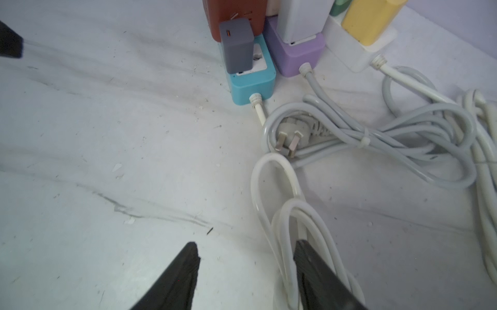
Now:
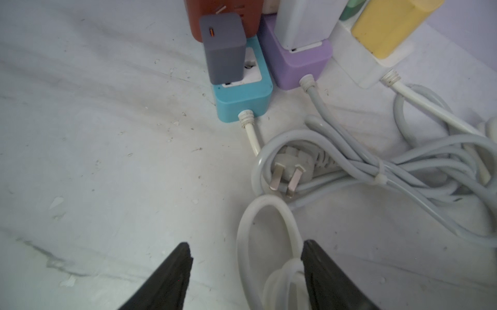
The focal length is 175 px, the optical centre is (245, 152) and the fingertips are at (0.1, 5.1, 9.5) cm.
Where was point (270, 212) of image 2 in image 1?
[277, 172]
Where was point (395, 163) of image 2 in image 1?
[380, 130]
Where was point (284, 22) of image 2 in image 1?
[283, 21]
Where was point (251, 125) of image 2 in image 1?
[260, 105]
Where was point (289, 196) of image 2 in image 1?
[291, 156]
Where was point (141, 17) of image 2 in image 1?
[169, 26]
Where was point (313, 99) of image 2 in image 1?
[310, 83]
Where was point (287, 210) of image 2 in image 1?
[287, 164]
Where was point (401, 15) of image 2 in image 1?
[378, 9]
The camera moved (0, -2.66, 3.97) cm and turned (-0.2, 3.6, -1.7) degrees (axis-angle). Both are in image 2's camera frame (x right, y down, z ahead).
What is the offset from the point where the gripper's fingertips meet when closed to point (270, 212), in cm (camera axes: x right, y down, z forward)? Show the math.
Match in image 1: (277, 172)
Lens distortion: small
Corrected for the turn = (277, 172) rotated by (0.2, -3.6, 1.7) degrees = (265, 172)
Shift in y = 172 - 212 = -40 px
Pixels from centre = 172 - 152 = 20 px
Depth = (focal length * move down - pixels from centre * move ahead) / shift = (175 * (-2.66) - 20 * 3.97) / (-40) = (-465.5 - 79.4) / (-40) = -544.9 / (-40) = 13.6 cm
Right of the camera: about 2.0 cm
Down from the camera: about 4.3 cm
Offset = (right, down, depth) - fingertips = (2.0, 4.3, 13.6) - (0.1, 5.1, 9.5) = (1.9, -0.8, 4.1) cm
Between the fingers? no
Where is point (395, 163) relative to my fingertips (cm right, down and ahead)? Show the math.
Match in image 1: (380, 130)
Lens distortion: small
Corrected for the turn = (380, 130) rotated by (0.2, -3.6, 1.7) degrees = (364, 134)
Shift in x = 364 - 395 = -31 px
Pixels from centre = 364 - 245 = 119 px
Depth = (focal length * move right - pixels from centre * move ahead) / shift = (175 * 0 - 119 * 3.97) / (-31) = (0 - 472.43) / (-31) = -472.43 / (-31) = 15.2 cm
Right of the camera = (x - centre x) * depth / focal length = (395 - 245) * 15.2 / 175 = 13.0 cm
Down from the camera = (y - centre y) * depth / focal length = (163 - 152) * 15.2 / 175 = 1.0 cm
Offset = (right, down, depth) - fingertips = (13.0, 1.0, 15.2) - (0.1, 5.1, 9.5) = (12.9, -4.1, 5.7) cm
Between the fingers? no
